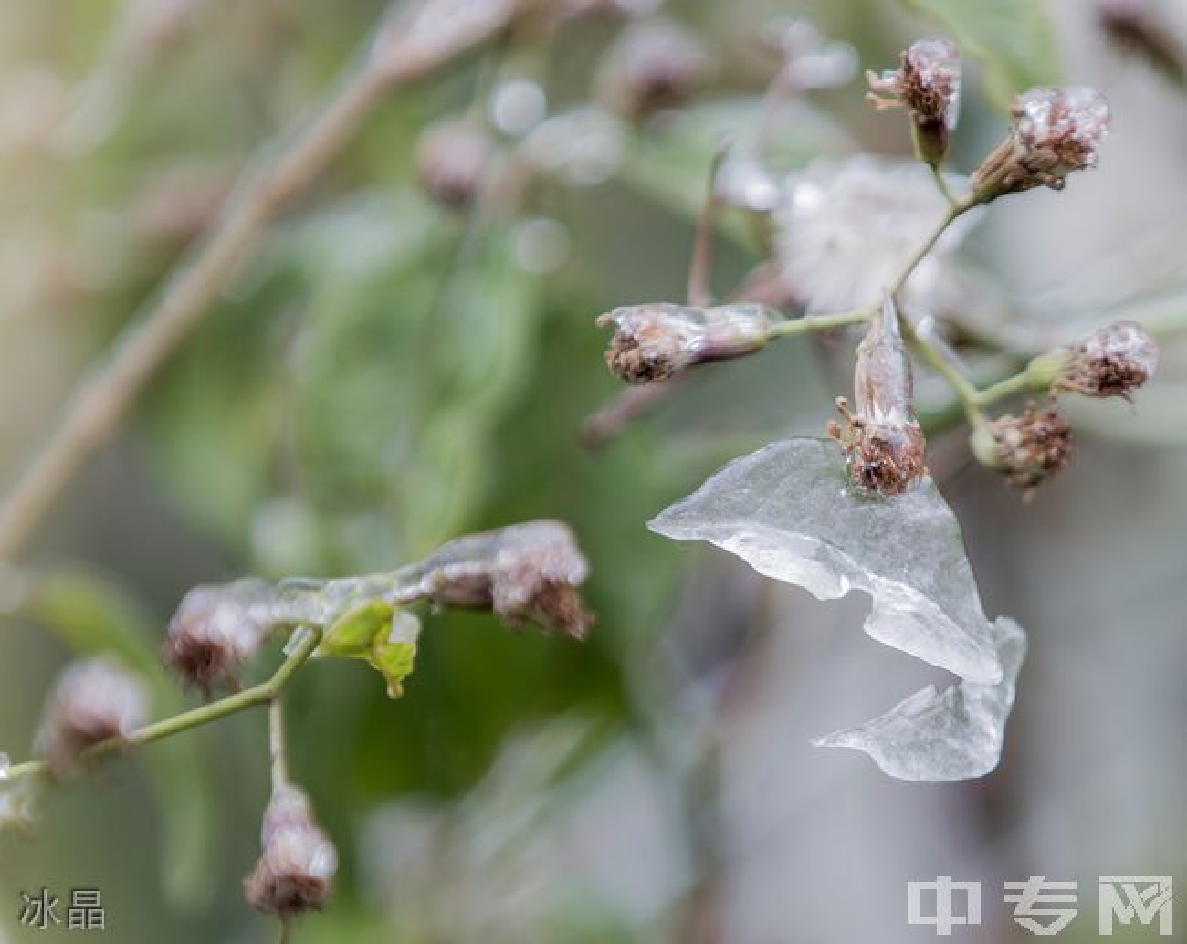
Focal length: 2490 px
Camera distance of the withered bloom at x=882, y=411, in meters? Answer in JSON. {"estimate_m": 0.135}
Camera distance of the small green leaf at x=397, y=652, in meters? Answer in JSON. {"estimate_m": 0.140}
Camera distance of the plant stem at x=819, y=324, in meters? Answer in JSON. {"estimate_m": 0.143}
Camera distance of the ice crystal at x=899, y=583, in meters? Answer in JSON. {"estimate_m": 0.130}
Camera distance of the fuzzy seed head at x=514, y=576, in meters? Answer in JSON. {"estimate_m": 0.138}
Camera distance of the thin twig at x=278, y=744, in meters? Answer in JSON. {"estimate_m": 0.143}
